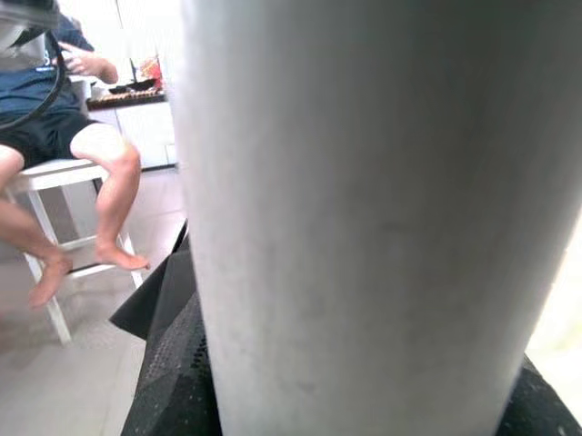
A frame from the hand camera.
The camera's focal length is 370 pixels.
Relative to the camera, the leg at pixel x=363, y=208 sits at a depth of 1.8 inches.
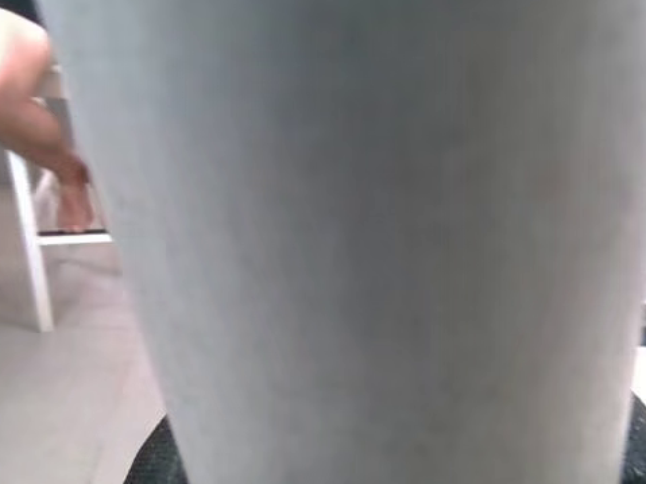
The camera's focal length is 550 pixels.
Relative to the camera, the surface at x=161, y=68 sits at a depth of 1.8 inches.
